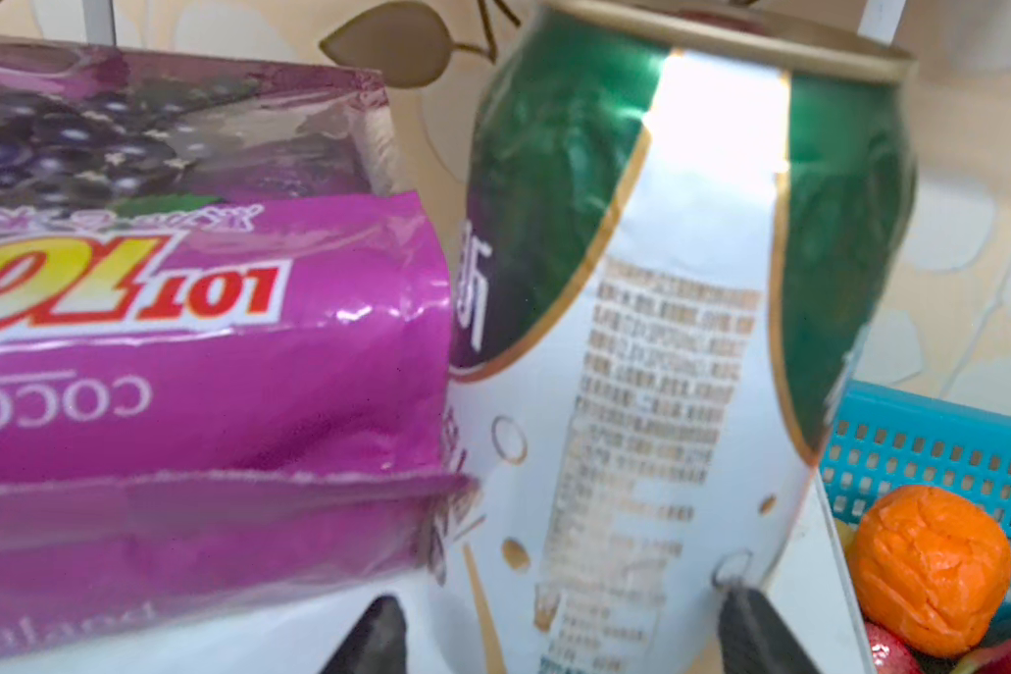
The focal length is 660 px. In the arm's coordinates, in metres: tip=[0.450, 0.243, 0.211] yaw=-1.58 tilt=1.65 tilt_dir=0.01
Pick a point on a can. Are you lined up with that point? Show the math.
Can: pixel (690, 186)
Going straight down, the gripper lands at: (560, 629)
Error right in the picture ≈ 0.004 m
Error up in the picture ≈ 0.002 m
Picture right, in the arm's axes = (cos(yaw), sin(yaw)) = (cos(-1.58), sin(-1.58)) = (-0.009, -1.000)
Picture up, in the arm's axes = (-sin(yaw), cos(yaw)) = (1.000, -0.009)
Move = error right × picture right + error up × picture up = 0.004 × (-0.009, -1.000) + 0.002 × (1.000, -0.009) = (0.002, -0.004) m
New position = tip + move = (0.450, 0.243) + (0.002, -0.004) = (0.452, 0.239) m
Distance to move = √(0.002² + (-0.004)²) = 0.004 m
Lined up (within 0.02 m)? 0.004 < 0.02, so yes
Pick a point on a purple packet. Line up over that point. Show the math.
Purple packet: pixel (24, 305)
Going straight down, the gripper lands at: (560, 629)
Error right in the picture ≈ -0.078 m
Error up in the picture ≈ 0.010 m
Picture right, in the arm's axes = (cos(yaw), sin(yaw)) = (cos(-1.58), sin(-1.58)) = (-0.009, -1.000)
Picture up, in the arm's axes = (-sin(yaw), cos(yaw)) = (1.000, -0.009)
Move = error right × picture right + error up × picture up = -0.078 × (-0.009, -1.000) + 0.010 × (1.000, -0.009) = (0.011, 0.078) m
New position = tip + move = (0.450, 0.243) + (0.011, 0.078) = (0.461, 0.321) m
Distance to move = √(0.011² + 0.078²) = 0.079 m
Lined up already (within 0.02 m)? 0.079 ≥ 0.02, so no
